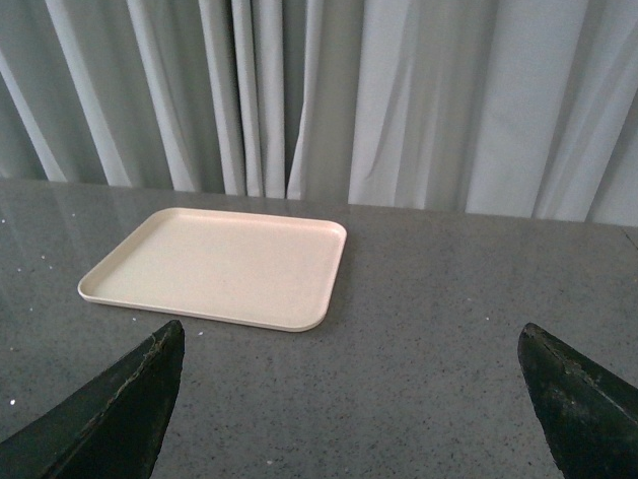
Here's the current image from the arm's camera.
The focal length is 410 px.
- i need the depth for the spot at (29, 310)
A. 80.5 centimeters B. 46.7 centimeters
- B
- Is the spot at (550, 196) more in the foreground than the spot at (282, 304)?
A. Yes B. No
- B
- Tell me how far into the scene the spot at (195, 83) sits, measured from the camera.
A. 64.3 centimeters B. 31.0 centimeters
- A
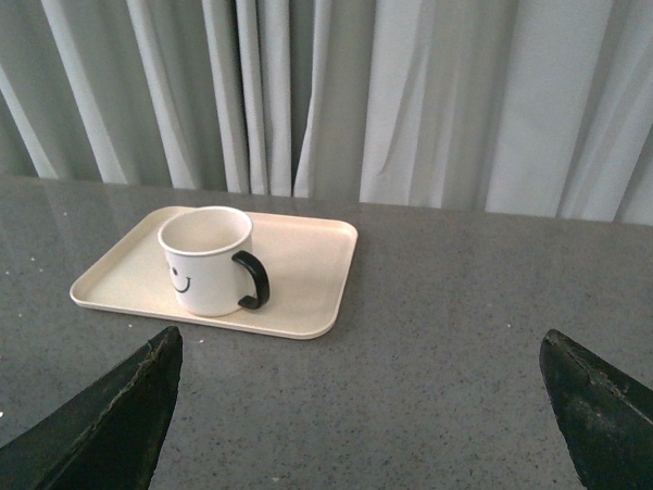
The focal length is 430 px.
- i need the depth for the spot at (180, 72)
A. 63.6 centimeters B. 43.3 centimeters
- A
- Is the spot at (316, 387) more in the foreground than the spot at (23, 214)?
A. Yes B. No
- A
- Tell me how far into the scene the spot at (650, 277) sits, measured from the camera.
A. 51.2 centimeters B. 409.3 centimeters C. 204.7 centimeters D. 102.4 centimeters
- A
